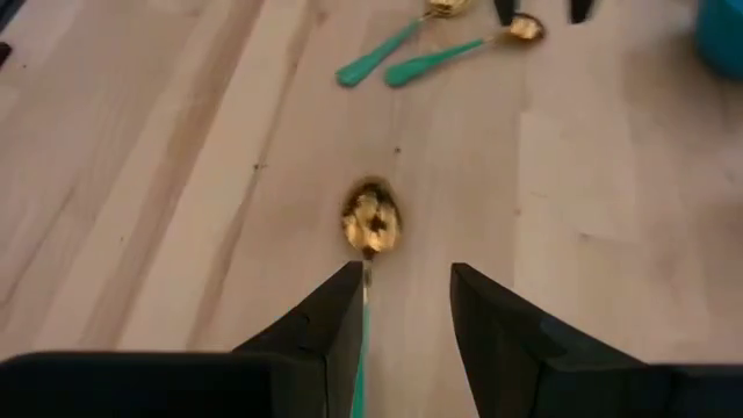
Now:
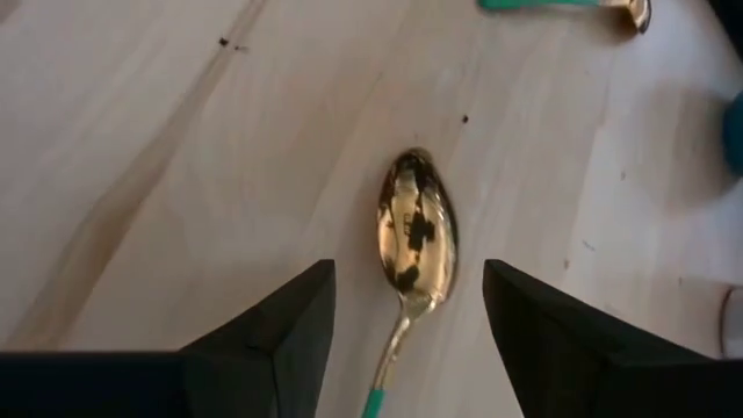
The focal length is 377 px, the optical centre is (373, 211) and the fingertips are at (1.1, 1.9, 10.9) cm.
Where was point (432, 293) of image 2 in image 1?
[385, 251]
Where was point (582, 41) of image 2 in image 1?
[487, 67]
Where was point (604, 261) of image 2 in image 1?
[560, 202]
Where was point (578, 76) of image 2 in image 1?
[490, 89]
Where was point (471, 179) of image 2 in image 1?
[412, 181]
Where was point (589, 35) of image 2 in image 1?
[494, 60]
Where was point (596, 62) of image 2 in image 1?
[506, 74]
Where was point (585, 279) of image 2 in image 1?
[542, 218]
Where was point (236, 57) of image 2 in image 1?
[263, 171]
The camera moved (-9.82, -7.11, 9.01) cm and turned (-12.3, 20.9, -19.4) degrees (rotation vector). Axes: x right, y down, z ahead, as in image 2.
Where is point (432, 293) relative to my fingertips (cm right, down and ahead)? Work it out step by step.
Match in image 1: (385, 251)
Lens distortion: small
With the camera's turn undone = (385, 251) rotated by (12.3, -20.9, 19.4) degrees = (244, 148)
Shift in x = 244 - 432 = -188 px
Pixels from centre = 244 - 373 = -129 px
Depth = (focal length · move right - pixels from centre · move ahead) / shift = (377 · (-9.82) - (-129) · 9.01) / (-188) = (-3702.14 - (-1162.29)) / (-188) = -2539.85 / (-188) = 13.5 cm
Right of the camera = (x - centre x) · depth / focal length = (432 - 373) · 13.5 / 377 = 2.1 cm
Down from the camera = (y - centre y) · depth / focal length = (293 - 211) · 13.5 / 377 = 2.9 cm
From the fingertips = (right, down, depth) - fingertips = (2.1, 2.9, 13.5) - (1.1, 1.9, 10.9) = (1.0, 1.0, 2.6) cm
Would the fingertips close on that exact spot? no
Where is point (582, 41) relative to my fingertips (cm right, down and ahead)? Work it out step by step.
Match in image 1: (487, 67)
Lens distortion: small
With the camera's turn undone = (487, 67) rotated by (12.3, -20.9, 19.4) degrees = (409, 5)
Shift in x = 409 - 582 = -173 px
Pixels from centre = 409 - 373 = 36 px
Depth = (focal length · move right - pixels from centre · move ahead) / shift = (377 · (-9.82) - 36 · 9.01) / (-173) = (-3702.14 - 324.36) / (-173) = -4026.5 / (-173) = 23.3 cm
Right of the camera ≈ 13.1 cm
Down from the camera ≈ -10.6 cm
From the fingertips = (right, down, depth) - fingertips = (13.1, -10.6, 23.3) - (1.1, 1.9, 10.9) = (12.0, -12.5, 12.4) cm
Would the fingertips close on that exact spot? no
